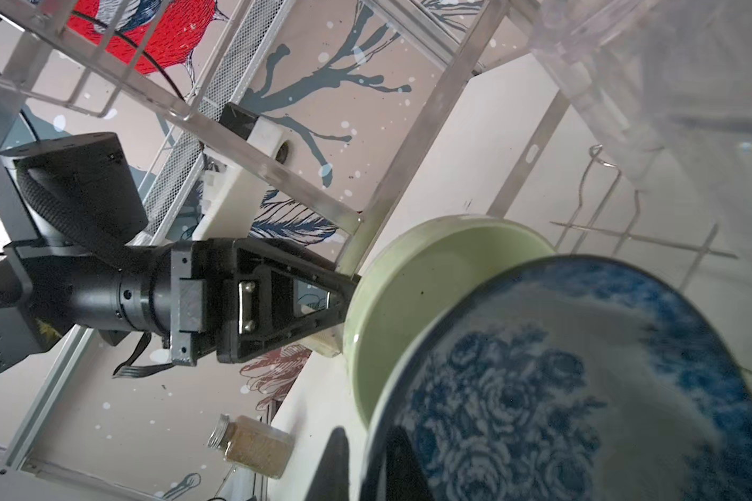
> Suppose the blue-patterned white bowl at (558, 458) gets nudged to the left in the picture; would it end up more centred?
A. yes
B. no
A
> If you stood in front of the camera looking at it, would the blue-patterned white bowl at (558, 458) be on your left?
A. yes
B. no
A
